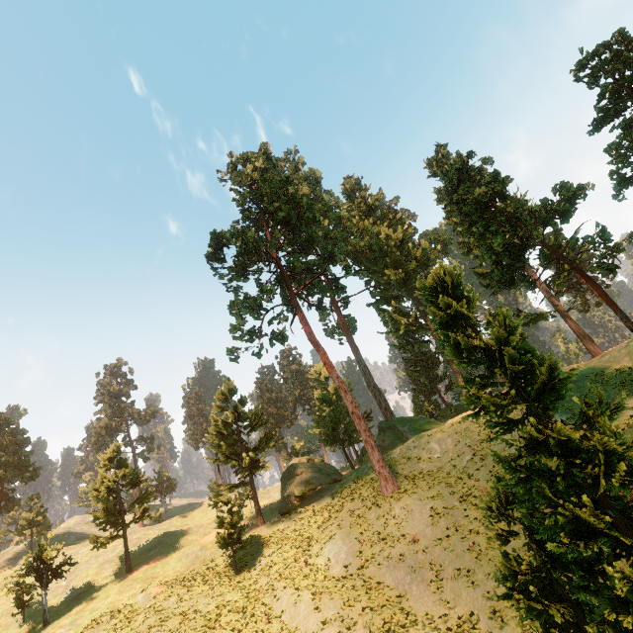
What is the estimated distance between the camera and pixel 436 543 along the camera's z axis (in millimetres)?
21516

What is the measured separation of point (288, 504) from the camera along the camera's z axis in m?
34.7

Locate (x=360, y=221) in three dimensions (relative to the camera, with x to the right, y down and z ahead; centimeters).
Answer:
(842, -1826, 6056)

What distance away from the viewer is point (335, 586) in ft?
69.5

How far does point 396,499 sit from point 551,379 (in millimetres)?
21528

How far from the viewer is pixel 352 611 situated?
19.1 metres

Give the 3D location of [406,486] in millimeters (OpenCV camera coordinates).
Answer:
(8113, 15375, 28688)

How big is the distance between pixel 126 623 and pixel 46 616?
13588mm

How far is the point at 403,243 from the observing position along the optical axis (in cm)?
5438

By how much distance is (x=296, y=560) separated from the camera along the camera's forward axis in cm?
2533

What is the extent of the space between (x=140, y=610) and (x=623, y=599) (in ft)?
106

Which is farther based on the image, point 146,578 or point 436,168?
point 436,168

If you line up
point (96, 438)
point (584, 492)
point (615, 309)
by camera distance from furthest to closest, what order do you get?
1. point (96, 438)
2. point (615, 309)
3. point (584, 492)

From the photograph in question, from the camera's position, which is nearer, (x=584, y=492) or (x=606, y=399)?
(x=584, y=492)

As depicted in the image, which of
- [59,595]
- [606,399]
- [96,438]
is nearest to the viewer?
[606,399]

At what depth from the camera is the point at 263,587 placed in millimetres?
23922

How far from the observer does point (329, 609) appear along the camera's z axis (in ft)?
64.7

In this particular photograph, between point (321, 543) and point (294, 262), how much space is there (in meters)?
30.8

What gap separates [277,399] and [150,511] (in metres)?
39.5

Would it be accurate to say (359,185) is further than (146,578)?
Yes

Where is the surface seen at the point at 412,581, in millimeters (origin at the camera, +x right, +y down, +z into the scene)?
(6065, 16640, 19906)

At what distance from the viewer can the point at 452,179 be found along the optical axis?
29.5 metres

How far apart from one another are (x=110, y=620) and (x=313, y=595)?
18.0 meters
